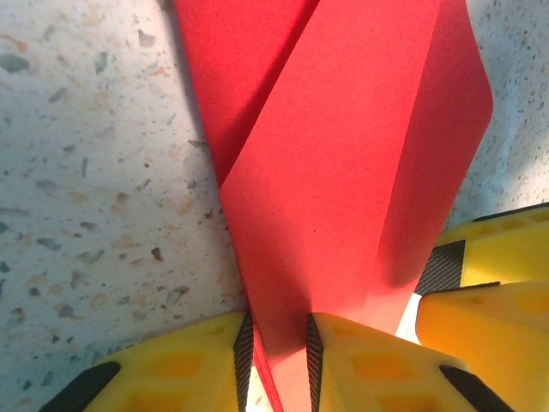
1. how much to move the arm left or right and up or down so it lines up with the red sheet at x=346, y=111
0.6 inches right, 2.2 inches up
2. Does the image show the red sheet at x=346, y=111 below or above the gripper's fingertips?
above
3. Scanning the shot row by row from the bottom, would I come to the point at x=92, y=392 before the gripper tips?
yes
